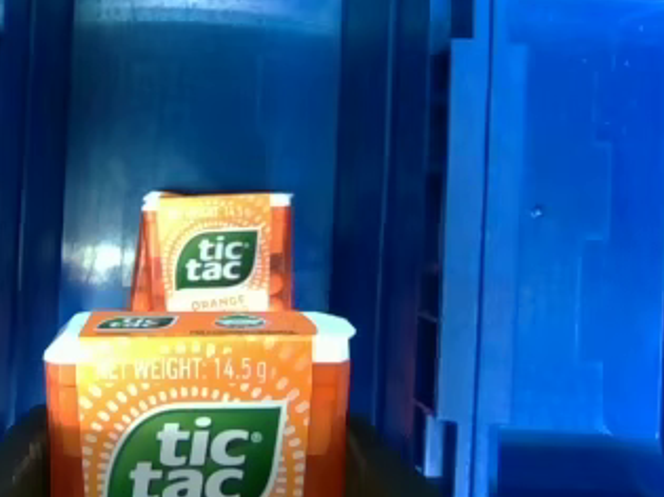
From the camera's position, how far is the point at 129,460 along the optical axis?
0.239 ft

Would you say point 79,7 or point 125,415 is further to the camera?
point 79,7

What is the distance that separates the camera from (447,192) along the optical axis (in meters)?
0.12

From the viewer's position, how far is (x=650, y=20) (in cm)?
23.0

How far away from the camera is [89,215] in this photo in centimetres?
19.3

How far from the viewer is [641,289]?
0.23m

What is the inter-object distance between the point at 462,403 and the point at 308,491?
55 mm

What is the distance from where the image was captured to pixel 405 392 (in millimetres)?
145

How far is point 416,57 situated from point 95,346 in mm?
102

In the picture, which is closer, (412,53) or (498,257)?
(498,257)

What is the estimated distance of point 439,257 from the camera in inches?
5.13

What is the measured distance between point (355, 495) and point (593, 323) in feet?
0.56

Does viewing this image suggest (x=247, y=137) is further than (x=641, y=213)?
No

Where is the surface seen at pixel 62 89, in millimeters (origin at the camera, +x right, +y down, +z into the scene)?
(-74, -44, 177)

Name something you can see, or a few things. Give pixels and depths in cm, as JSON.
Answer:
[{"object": "orange mint box", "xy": [199, 441], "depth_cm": 7.4}]

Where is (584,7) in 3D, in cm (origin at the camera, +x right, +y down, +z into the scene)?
(7.5, -7.4, 22.5)

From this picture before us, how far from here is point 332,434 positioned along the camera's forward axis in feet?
0.26

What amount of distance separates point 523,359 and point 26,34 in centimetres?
17.0
